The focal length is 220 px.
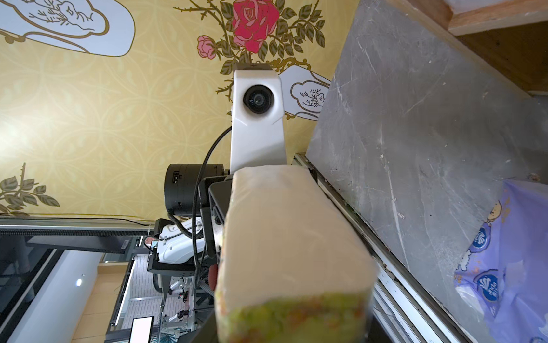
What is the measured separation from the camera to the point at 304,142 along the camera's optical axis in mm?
710

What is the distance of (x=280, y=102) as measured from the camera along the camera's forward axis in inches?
6.46

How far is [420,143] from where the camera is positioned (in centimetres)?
34.0

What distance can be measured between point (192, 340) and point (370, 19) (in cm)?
61.0

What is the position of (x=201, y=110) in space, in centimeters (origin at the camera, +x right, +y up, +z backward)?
(-19.1, 15.2, -60.7)

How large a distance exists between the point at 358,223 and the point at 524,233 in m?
0.26

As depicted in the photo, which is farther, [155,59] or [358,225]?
[155,59]

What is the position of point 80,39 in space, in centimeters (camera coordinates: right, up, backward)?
(-40.5, 25.8, -49.7)

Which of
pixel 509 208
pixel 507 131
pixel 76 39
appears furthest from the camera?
pixel 76 39

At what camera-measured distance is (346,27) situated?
605mm

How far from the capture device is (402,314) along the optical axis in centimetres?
32.0

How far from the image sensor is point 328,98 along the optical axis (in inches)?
23.54

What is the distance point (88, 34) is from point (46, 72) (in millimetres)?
120

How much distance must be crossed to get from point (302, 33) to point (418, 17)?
0.49 m

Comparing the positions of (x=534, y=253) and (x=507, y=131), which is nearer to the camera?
(x=534, y=253)

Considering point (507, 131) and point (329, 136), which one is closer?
point (507, 131)

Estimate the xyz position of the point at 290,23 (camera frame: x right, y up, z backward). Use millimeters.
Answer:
(46, 355, -571)

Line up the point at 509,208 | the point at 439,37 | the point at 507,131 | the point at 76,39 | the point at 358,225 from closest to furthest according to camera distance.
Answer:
the point at 439,37 → the point at 509,208 → the point at 507,131 → the point at 358,225 → the point at 76,39

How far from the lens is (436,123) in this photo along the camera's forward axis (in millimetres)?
322

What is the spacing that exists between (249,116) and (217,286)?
0.12 meters

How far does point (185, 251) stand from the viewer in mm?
384

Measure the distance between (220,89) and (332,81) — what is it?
11.87 inches

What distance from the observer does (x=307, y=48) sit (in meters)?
0.60
